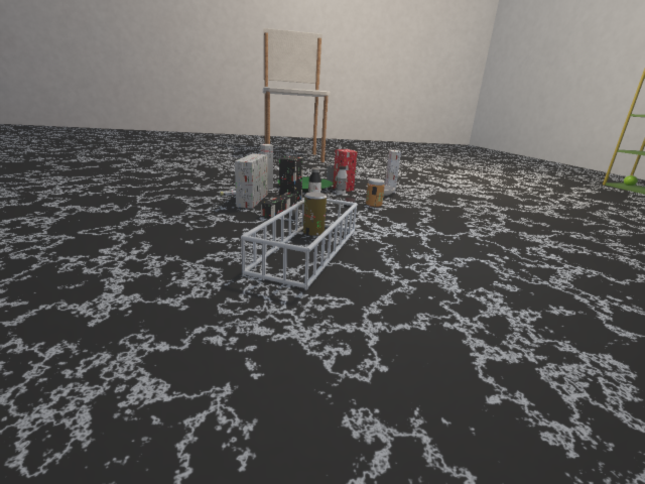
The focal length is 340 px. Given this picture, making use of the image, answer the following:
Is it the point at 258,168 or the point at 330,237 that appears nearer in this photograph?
the point at 330,237

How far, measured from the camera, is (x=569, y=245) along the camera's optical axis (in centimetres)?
109.0

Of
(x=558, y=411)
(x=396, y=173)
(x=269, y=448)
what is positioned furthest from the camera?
(x=396, y=173)

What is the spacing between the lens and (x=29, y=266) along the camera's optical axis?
0.76 m

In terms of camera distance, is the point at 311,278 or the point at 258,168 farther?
the point at 258,168

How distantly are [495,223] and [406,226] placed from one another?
0.36 m

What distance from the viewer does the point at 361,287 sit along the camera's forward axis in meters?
0.75

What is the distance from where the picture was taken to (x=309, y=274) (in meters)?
0.80

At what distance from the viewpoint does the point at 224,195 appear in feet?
4.62

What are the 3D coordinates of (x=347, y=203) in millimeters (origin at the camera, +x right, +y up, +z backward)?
(76, 120, -1058)

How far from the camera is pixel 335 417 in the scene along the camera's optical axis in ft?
1.42

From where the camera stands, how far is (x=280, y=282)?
0.75 metres

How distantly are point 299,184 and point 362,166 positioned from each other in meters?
1.05

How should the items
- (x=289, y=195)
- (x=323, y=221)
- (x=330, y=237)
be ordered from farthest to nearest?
(x=289, y=195)
(x=323, y=221)
(x=330, y=237)

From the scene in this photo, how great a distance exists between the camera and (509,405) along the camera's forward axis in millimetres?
469

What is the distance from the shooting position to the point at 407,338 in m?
0.59

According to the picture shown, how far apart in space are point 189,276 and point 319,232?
408 mm

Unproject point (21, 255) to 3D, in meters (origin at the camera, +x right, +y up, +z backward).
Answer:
(-0.704, -0.032, -0.803)

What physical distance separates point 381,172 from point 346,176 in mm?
675

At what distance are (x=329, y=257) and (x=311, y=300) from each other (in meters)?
0.19

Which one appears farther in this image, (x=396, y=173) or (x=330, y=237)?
(x=396, y=173)

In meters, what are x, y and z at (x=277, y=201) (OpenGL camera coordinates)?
(-0.156, 0.142, -1.191)

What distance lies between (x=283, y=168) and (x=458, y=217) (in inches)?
27.29
